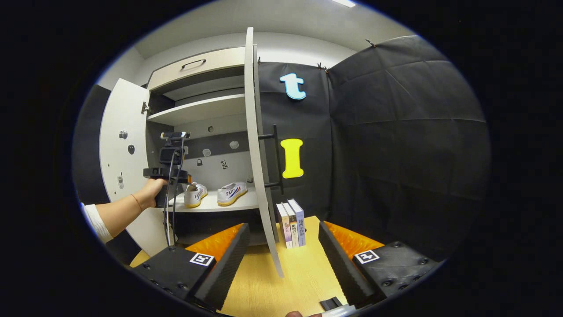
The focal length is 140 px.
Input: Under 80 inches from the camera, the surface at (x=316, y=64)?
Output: Yes.
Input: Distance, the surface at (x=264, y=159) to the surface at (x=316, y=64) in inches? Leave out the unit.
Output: 50.4
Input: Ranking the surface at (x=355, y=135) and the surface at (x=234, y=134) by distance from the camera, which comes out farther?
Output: surface at (x=355, y=135)
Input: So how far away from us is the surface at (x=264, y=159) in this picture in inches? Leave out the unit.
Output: 19.0
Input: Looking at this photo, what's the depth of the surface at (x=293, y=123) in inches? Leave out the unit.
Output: 40.7
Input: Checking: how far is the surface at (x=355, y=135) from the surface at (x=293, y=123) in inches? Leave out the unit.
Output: 18.5
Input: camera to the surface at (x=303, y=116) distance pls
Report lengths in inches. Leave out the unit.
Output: 41.2
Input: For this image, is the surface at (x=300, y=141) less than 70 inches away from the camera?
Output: Yes.
